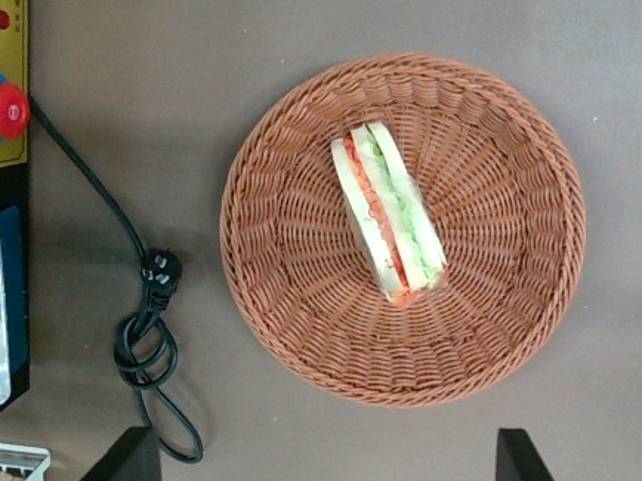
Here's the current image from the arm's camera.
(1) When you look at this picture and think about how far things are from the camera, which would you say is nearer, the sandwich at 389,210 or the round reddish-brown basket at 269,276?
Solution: The sandwich is nearer.
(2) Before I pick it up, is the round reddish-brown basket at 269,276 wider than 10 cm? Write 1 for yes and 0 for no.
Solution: 1
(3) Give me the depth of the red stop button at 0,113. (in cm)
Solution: I'd estimate 42.8 cm.
